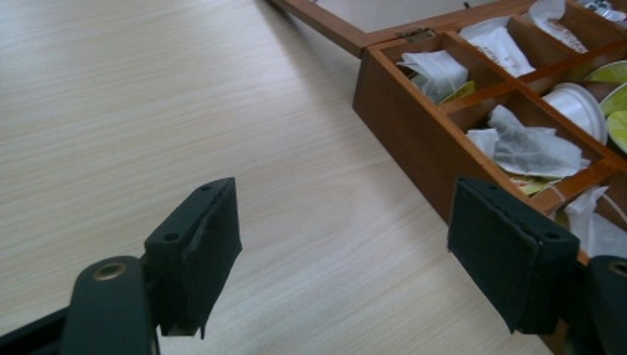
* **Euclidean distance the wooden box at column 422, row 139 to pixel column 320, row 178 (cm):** 6.5
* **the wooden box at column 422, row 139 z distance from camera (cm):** 18.0
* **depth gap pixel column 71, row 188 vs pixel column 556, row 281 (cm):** 11.9
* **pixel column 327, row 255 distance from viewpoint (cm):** 17.3
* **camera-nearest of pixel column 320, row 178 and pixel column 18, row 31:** pixel column 320, row 178
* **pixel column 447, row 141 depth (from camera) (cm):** 16.3
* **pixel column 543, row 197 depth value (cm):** 14.1
